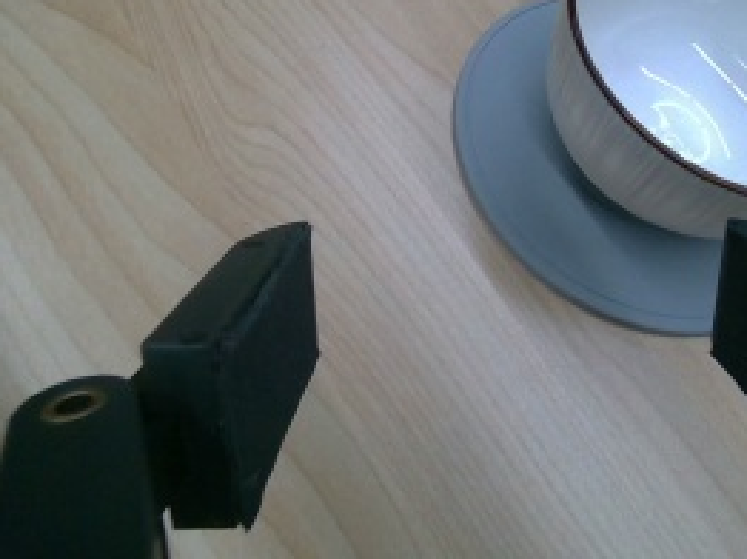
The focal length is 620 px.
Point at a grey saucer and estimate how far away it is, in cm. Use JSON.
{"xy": [640, 272], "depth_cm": 22.3}
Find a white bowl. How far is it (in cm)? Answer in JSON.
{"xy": [734, 32], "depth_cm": 21.4}
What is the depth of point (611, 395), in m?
0.20
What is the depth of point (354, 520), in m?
0.17
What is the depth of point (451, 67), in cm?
25.2
